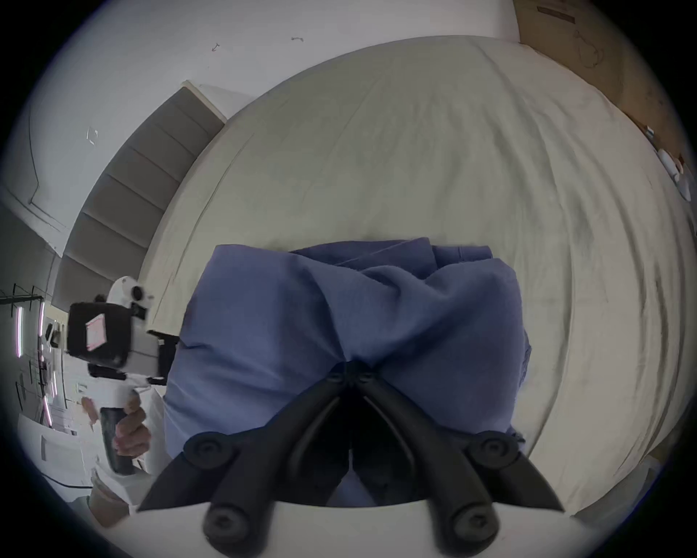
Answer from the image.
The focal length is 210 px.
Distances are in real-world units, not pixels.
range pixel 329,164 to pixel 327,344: 0.17m
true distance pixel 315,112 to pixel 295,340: 0.35m
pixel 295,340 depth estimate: 0.13m
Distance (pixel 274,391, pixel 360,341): 0.07m
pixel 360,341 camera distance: 0.10m
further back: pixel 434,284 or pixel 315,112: pixel 315,112
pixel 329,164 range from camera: 0.19m
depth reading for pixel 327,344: 0.12m
